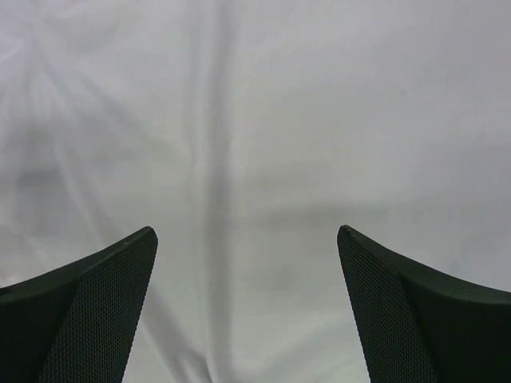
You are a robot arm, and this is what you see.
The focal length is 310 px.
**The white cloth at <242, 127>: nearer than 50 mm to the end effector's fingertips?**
nope

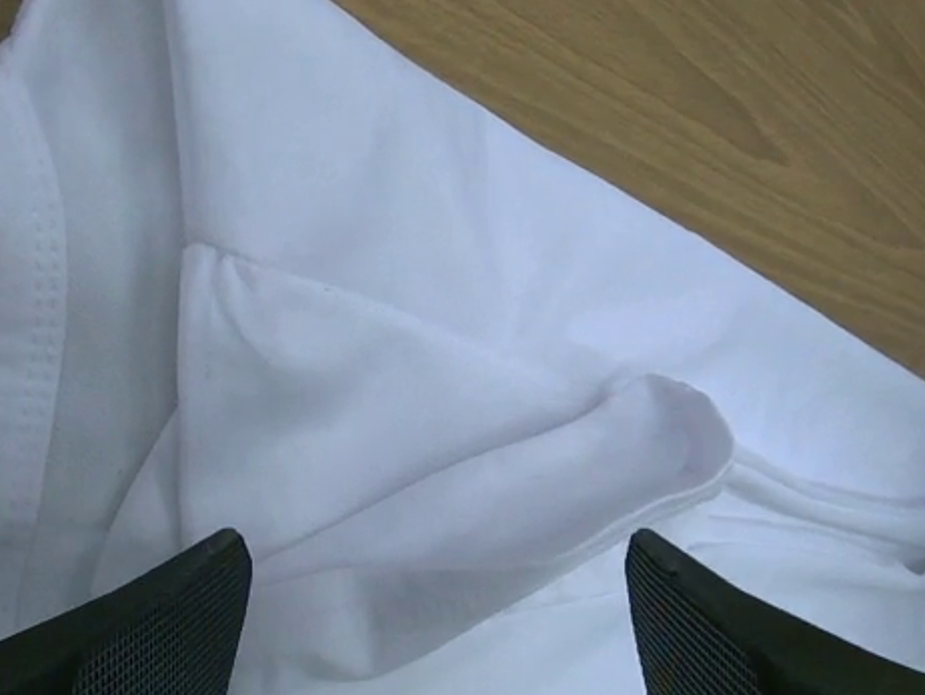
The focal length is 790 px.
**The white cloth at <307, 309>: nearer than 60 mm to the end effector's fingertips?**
nope

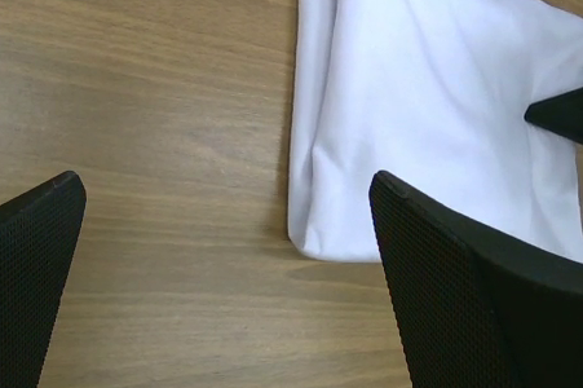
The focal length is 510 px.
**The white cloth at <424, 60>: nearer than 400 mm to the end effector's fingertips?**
yep

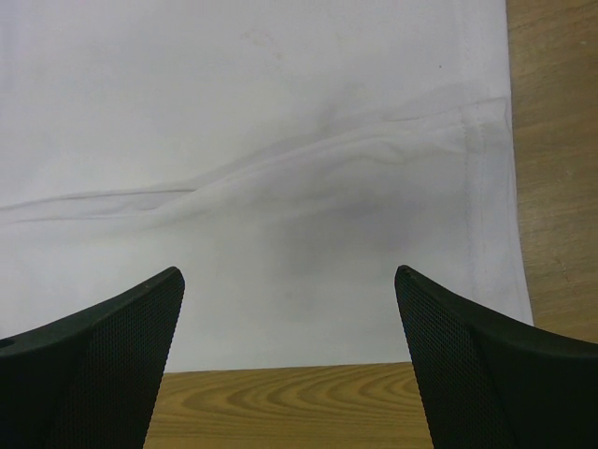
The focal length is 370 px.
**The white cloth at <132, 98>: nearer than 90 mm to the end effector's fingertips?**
nope

